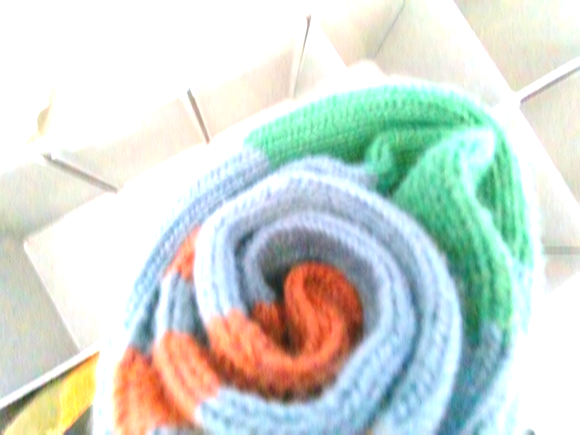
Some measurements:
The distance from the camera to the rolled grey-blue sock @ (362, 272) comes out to 64 mm.
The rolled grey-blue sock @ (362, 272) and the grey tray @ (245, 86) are 139 mm apart.
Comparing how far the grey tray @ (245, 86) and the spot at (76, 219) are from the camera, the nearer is the grey tray @ (245, 86).
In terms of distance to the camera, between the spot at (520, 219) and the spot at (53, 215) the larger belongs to the spot at (53, 215).
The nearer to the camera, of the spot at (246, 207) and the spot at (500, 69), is the spot at (246, 207).
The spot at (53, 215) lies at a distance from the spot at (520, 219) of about 214 mm.
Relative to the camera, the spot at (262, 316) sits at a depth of 67 mm.
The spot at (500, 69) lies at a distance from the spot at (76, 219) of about 250 mm.
